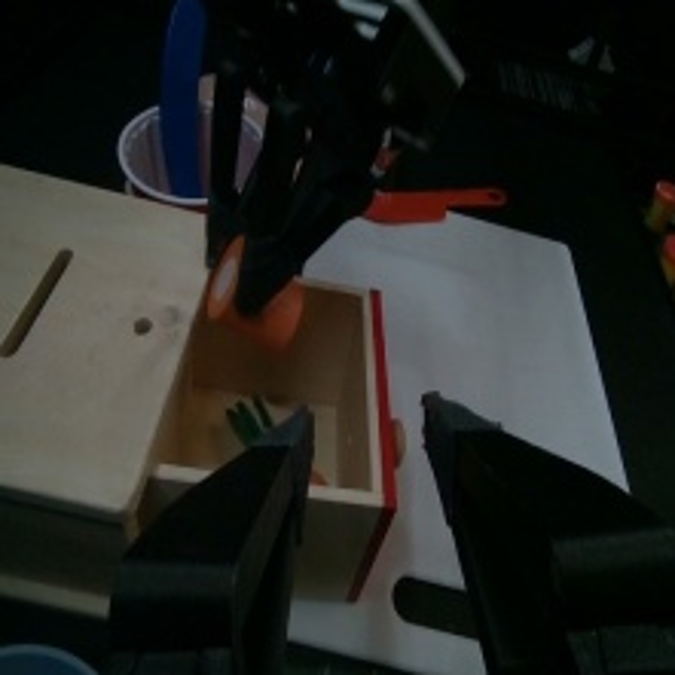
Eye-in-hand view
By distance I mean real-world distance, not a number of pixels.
(1) How far is the spot at (114, 261) to the spot at (459, 291)?
Solution: 25.7 cm
(2) Now find how far the spot at (193, 432) is from the spot at (230, 386).
Solution: 3.1 cm
(3) Which sits in front relative to the camera, the spot at (459, 291) or the spot at (594, 447)?
Solution: the spot at (594, 447)
(4) Does the camera see the spot at (114, 261) at a greater distance than the spot at (230, 386)? Yes or no?
Solution: no
(5) Would you say the spot at (193, 432) or the spot at (343, 551) is farther from the camera?
Solution: the spot at (193, 432)
(6) Quick one: depth of the spot at (355, 468)?
Solution: 23.4 cm
(7) how far the spot at (594, 447) from the spot at (355, 468)
Solution: 18.9 cm
